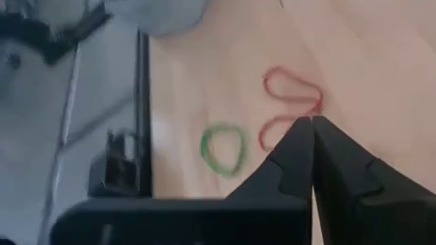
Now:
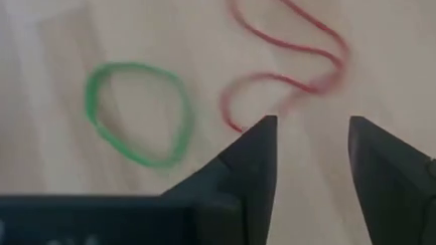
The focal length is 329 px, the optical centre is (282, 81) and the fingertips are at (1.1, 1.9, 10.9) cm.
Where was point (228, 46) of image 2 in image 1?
[263, 107]
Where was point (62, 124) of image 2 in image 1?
[192, 161]
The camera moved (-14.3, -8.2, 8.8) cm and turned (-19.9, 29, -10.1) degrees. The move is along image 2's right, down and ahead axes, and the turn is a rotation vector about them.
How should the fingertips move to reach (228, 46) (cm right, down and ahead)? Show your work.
In image 1: (263, 107)
Lens distortion: small
With the camera's turn undone = (263, 107) rotated by (19.9, -29, 10.1) degrees = (74, -40)
Parallax in x = 74 - 228 = -154 px
Pixels from centre = 74 - 282 = -208 px
Depth = (focal length · move right - pixels from centre · move ahead) / parallax = (329 · (-14.3) - (-208) · 8.8) / (-154) = (-4704.7 - (-1830.4)) / (-154) = -2874.3 / (-154) = 18.7 cm
Right of the camera = (x - centre x) · depth / focal length = (228 - 282) · 18.7 / 329 = -3.1 cm
Down from the camera = (y - centre y) · depth / focal length = (46 - 81) · 18.7 / 329 = -2.0 cm
From the fingertips = (right, down, depth) - fingertips = (-3.1, -2.0, 18.7) - (1.1, 1.9, 10.9) = (-4.2, -3.9, 7.8) cm
Between the fingers? no
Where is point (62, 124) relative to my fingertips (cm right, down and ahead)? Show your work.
In image 1: (192, 161)
Lens distortion: small
With the camera's turn undone = (192, 161) rotated by (19.9, -29, 10.1) degrees = (-43, 9)
Parallax in y = 9 - 124 = -115 px
Pixels from centre = 9 - 81 = -72 px
Depth = (focal length · move down - pixels from centre · move ahead) / parallax = (329 · (-8.2) - (-72) · 8.8) / (-115) = (-2697.8 - (-633.6)) / (-115) = -2064.2 / (-115) = 17.9 cm
Right of the camera ≈ -12.1 cm
Down from the camera ≈ 2.3 cm
From the fingertips = (right, down, depth) - fingertips = (-12.1, 2.3, 17.9) - (1.1, 1.9, 10.9) = (-13.2, 0.4, 7.0) cm
Between the fingers? no
